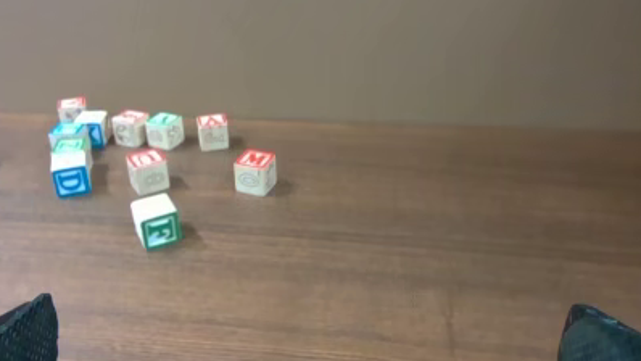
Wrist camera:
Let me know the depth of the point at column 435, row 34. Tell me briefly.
The point at column 435, row 34 has a depth from the camera of 0.574 m.
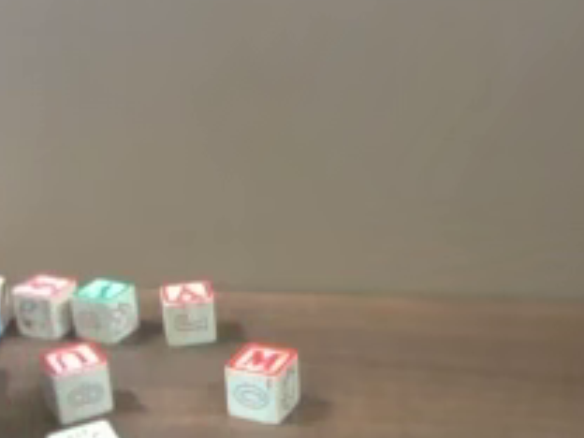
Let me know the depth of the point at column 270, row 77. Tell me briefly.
The point at column 270, row 77 has a depth from the camera of 0.597 m.
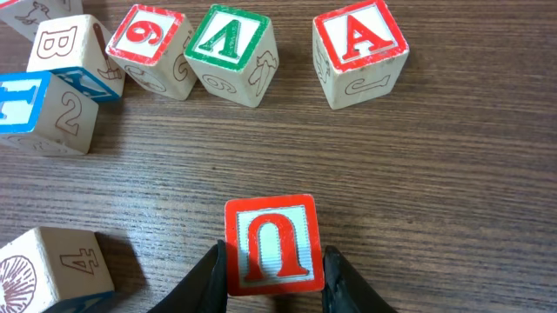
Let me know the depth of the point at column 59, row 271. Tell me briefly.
The point at column 59, row 271 has a depth from the camera of 0.101 m.
